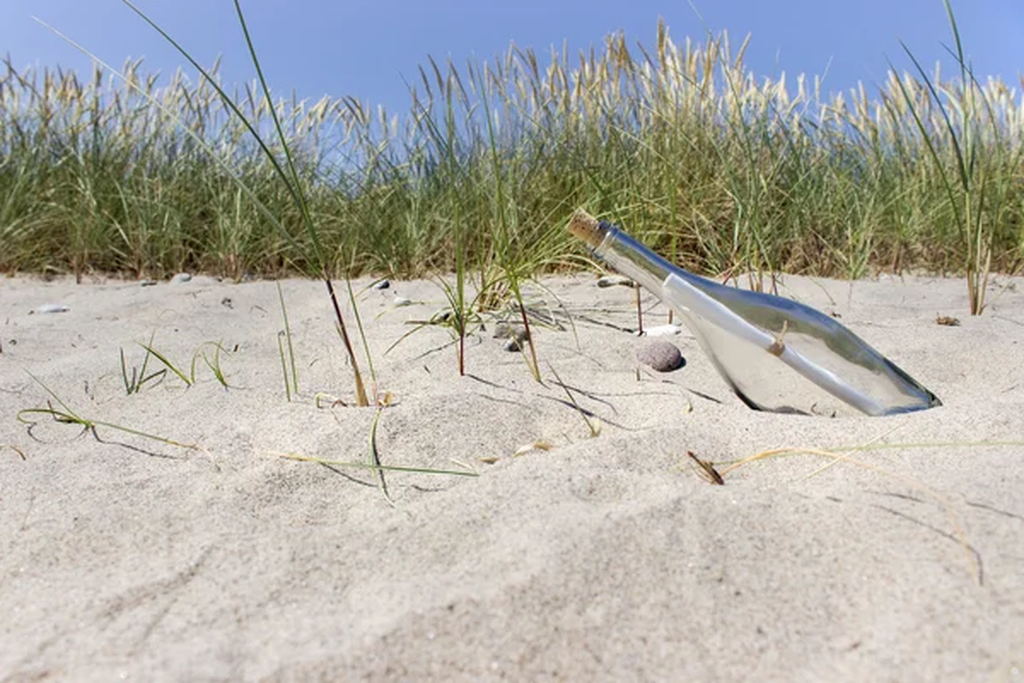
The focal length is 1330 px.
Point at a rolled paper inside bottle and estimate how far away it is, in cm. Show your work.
Location: (763, 342)
Edge pixels: (664, 282), (883, 414)
Size in the image = √((883 - 664)² + (414 - 282)²) = 256 px
Physical size ≈ 18.2 cm
Distance from the camera = focal length × physical size / size in the image = 1330 × 18.2 / 256 = 94.6 cm
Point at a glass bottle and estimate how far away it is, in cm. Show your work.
Location: (763, 337)
Edge pixels: (569, 227), (937, 405)
Size in the image = √((937 - 569)² + (405 - 227)²) = 409 px
Physical size ≈ 28.9 cm
Distance from the camera = focal length × physical size / size in the image = 1330 × 28.9 / 409 = 94.0 cm
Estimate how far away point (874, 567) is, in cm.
67.7
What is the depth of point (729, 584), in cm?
67.4
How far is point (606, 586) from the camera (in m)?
0.674
